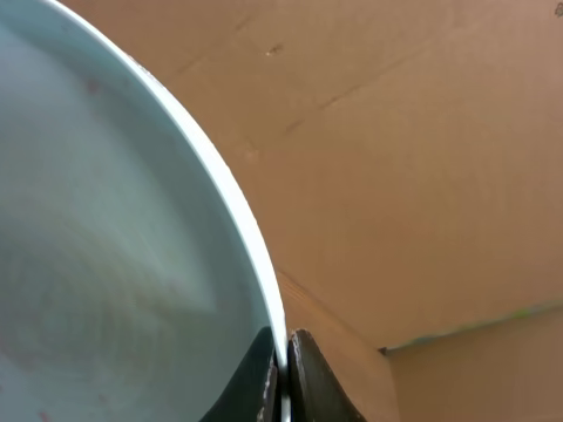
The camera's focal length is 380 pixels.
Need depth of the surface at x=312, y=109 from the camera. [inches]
~20.0 inches
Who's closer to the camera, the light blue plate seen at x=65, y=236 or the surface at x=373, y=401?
the light blue plate seen at x=65, y=236
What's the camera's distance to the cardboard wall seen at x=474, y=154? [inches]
~22.2 inches
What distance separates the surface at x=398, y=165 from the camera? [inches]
~22.7 inches
